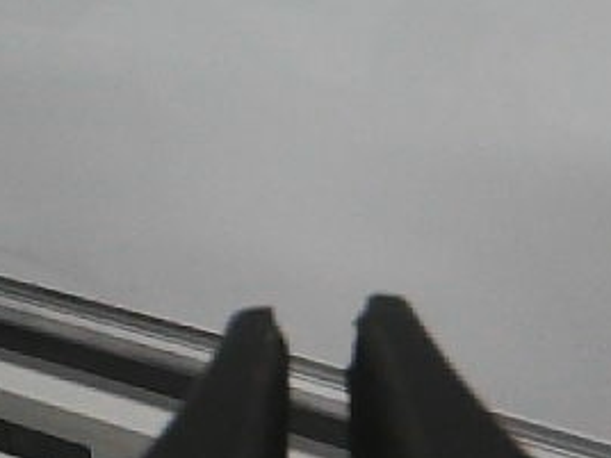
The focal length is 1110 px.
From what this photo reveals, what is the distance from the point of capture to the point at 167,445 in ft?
0.286

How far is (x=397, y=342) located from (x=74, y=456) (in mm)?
404

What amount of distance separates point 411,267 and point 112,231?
11.1cm

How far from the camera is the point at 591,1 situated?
0.895ft

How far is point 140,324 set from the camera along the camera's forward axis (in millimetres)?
415

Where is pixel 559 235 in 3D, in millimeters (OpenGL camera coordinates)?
(71, -2, -315)

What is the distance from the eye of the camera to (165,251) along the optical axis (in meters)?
0.388

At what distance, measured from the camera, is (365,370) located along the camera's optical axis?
0.098 metres

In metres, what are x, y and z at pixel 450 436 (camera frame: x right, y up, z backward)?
(0.011, -0.015, -0.087)

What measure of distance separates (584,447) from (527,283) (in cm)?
6.2

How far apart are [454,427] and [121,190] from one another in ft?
0.993

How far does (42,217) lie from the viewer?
0.406 m

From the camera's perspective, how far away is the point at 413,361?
0.098 meters

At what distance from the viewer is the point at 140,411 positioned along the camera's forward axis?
443 millimetres

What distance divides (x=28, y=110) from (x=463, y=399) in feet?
1.015

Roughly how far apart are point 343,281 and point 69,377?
148 millimetres

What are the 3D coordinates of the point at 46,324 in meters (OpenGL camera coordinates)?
(-0.097, -0.035, -0.431)

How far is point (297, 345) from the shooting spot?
38.7 cm
